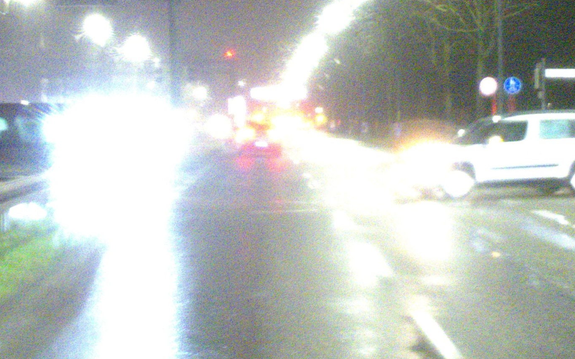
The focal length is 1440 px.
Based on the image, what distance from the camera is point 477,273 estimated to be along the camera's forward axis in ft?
48.8

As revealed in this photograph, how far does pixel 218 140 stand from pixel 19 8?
27.4 feet

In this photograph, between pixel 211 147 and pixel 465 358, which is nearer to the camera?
pixel 465 358

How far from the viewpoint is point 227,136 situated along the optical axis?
139 feet

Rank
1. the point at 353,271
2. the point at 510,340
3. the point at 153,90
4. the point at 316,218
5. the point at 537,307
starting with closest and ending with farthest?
the point at 510,340
the point at 537,307
the point at 353,271
the point at 316,218
the point at 153,90

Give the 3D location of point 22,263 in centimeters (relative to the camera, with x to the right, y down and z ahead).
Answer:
(-248, 78, 1346)

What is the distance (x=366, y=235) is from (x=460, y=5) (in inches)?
1529

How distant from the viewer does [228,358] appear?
9594 millimetres

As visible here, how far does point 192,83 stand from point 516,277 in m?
28.6

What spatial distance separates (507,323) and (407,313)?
103 centimetres

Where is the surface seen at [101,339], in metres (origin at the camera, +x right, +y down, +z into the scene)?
(-1.33, 1.14, 10.36)

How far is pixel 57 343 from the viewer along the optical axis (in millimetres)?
10161

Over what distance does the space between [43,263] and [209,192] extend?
93.4ft

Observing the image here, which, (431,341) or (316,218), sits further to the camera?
(316,218)

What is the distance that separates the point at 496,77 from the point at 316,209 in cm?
3004

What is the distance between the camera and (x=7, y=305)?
36.5ft

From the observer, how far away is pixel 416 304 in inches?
478

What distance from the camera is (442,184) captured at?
88.3ft

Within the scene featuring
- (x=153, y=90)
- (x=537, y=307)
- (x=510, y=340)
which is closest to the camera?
(x=510, y=340)

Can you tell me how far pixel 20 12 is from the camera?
4541cm

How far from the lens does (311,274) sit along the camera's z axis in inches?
576

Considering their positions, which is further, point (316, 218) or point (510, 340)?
point (316, 218)

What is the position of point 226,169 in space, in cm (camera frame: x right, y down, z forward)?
(-179, -29, 4237)
